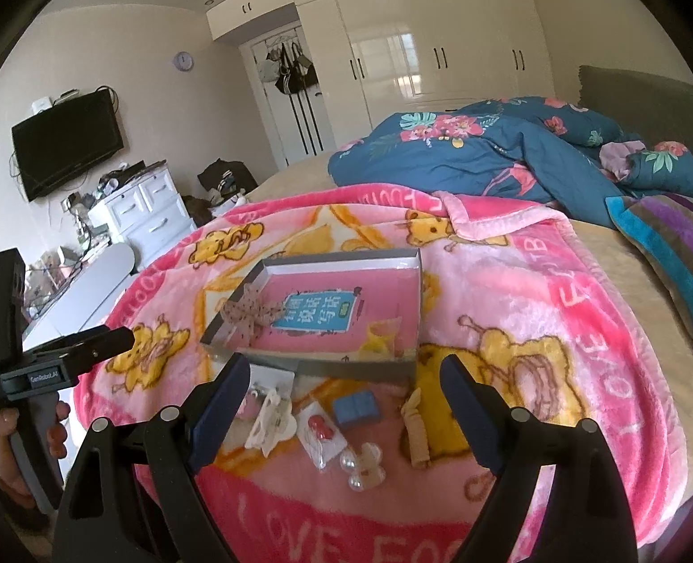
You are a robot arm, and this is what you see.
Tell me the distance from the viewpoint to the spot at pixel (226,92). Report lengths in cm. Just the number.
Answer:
225.4
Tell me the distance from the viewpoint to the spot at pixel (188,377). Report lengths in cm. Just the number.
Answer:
35.1
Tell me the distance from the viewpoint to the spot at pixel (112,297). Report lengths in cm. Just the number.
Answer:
97.8
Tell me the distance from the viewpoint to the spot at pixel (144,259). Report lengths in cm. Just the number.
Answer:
122.9
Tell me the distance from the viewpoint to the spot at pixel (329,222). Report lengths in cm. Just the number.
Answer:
66.3
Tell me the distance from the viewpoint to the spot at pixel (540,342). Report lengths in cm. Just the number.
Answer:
26.9
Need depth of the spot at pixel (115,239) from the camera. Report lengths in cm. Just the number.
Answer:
107.9
